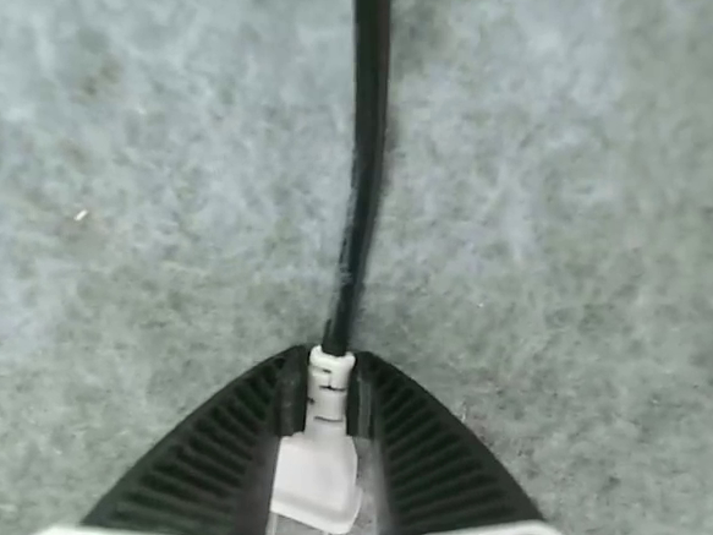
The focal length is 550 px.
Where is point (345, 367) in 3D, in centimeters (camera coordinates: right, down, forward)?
(-0.2, 2.1, 11.4)

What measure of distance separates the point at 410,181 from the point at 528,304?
3.6cm

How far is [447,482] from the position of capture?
0.290 ft

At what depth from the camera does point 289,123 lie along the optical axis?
98 millimetres

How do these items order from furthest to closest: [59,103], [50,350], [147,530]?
[50,350]
[59,103]
[147,530]

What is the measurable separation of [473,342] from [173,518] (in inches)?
2.61

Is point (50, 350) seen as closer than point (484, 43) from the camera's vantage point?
No

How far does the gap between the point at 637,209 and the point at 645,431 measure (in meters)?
0.055

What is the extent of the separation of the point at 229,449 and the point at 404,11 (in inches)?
3.05

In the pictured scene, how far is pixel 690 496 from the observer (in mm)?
133

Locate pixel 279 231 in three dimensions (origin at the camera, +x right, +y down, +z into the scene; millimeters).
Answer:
(-15, -7, 106)

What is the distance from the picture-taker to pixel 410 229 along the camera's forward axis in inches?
4.17

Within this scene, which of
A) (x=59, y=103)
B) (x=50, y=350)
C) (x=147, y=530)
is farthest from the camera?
(x=50, y=350)

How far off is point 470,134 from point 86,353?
0.090 metres

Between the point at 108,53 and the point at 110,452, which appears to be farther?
the point at 110,452

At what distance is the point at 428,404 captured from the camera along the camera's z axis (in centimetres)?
10.5

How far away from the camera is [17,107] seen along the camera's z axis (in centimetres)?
9.7

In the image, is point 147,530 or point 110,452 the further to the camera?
point 110,452

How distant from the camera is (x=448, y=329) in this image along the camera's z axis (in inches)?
4.53

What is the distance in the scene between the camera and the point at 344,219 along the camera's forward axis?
10.5cm

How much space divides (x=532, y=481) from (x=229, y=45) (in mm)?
116

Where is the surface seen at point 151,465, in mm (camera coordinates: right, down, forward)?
(-33, 32, 88)

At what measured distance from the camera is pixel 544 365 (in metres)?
0.118
